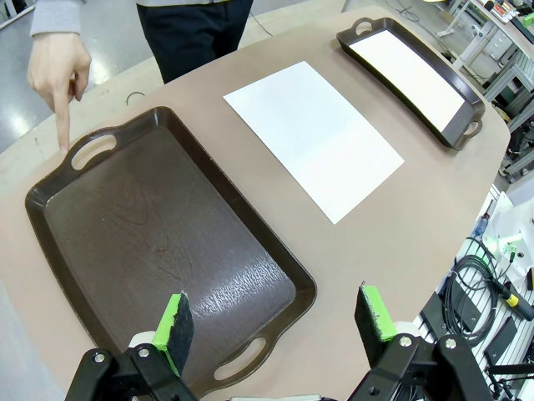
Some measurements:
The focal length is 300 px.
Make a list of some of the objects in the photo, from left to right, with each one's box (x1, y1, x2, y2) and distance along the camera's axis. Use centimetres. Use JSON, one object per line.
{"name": "brown plastic tray", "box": [26, 108, 316, 397], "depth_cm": 41.3}
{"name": "white paper sheet", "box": [224, 62, 404, 224], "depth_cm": 51.8}
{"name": "brown plastic tray", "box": [337, 18, 485, 150], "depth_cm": 62.6}
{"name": "white paper sheet", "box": [350, 31, 464, 131], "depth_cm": 64.0}
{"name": "coiled black cable", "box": [443, 255, 498, 347], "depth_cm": 56.8}

